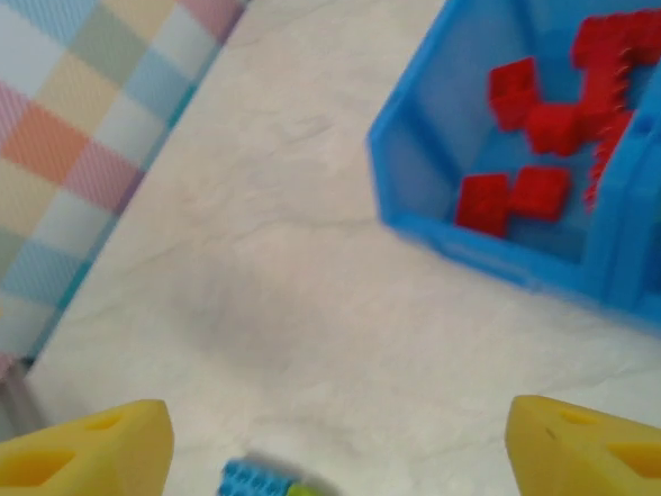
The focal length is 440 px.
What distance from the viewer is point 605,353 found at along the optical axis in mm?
260

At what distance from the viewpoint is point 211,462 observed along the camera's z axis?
0.39m

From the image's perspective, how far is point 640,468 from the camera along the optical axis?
0.07 metres

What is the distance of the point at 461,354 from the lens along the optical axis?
307 mm

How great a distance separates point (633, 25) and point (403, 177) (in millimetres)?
194

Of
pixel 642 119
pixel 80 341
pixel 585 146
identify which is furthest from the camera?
pixel 80 341

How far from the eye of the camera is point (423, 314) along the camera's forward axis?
1.099ft

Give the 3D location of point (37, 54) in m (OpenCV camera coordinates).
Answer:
(-0.397, -0.262, 0.597)

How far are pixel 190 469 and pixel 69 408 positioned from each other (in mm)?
246

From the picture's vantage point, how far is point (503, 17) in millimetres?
330

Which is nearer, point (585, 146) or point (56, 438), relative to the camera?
point (56, 438)

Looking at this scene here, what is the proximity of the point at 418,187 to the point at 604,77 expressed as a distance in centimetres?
14.1

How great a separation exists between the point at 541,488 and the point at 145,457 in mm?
73

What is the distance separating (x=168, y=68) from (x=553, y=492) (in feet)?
2.62

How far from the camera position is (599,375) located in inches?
10.11

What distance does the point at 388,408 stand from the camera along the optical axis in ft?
1.05

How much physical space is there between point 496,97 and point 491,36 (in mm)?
44

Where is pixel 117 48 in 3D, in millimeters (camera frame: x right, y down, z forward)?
(-322, -301, 666)

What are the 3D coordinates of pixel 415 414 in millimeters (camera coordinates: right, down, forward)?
(60, 117, 307)

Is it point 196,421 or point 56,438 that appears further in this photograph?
point 196,421

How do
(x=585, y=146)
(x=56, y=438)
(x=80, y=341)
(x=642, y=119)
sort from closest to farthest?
(x=56, y=438) → (x=642, y=119) → (x=585, y=146) → (x=80, y=341)

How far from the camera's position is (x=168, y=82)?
734 millimetres

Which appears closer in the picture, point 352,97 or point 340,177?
point 340,177
